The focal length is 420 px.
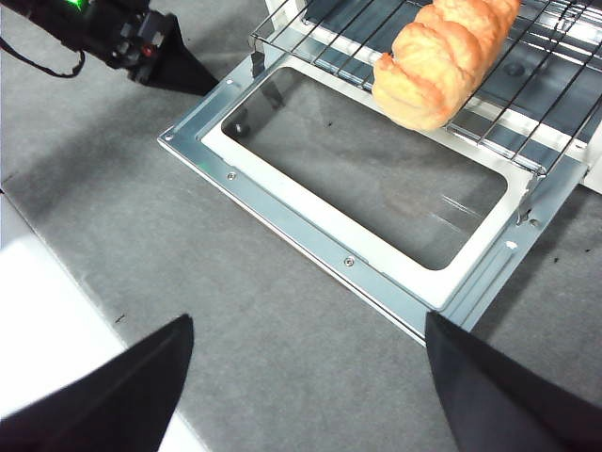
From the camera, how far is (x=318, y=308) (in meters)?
0.314

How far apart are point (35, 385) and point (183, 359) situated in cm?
29.3

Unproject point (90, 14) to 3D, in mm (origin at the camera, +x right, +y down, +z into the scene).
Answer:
(-167, -161, 326)

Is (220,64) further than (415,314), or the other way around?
(220,64)

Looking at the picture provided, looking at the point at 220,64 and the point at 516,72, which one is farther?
the point at 220,64

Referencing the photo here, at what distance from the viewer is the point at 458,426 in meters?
0.102

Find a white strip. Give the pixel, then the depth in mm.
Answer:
[56,330], 346 mm

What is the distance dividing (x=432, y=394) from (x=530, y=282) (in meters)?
0.104

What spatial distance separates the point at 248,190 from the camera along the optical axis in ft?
1.083

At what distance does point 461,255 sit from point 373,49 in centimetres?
20.4

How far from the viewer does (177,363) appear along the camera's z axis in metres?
0.108

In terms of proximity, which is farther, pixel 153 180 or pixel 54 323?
pixel 153 180

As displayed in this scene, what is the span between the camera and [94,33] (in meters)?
0.333

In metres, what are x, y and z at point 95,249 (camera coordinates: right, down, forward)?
(-0.187, 0.021, 0.374)

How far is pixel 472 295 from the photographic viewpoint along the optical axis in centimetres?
26.8

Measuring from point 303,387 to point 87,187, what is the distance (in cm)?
27.9

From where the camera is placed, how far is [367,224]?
13.25 inches

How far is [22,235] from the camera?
396mm
